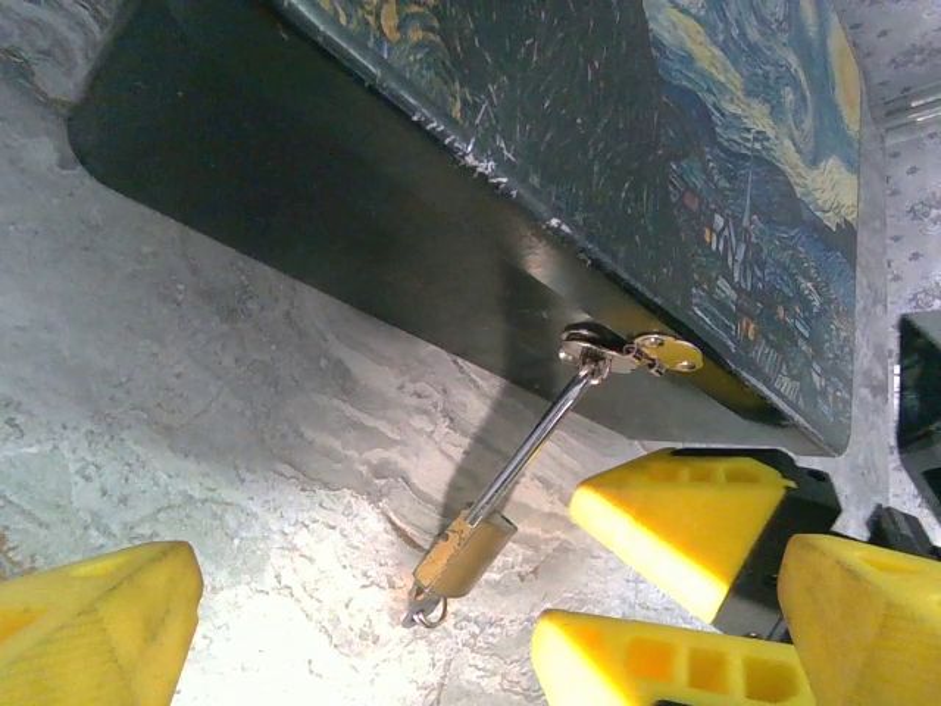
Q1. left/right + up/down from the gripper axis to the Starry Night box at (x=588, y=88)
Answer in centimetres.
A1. right by 1.9 cm and up by 7.0 cm

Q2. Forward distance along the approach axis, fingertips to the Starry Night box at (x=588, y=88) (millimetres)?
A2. ~51 mm

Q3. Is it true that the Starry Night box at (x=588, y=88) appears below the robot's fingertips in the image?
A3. no

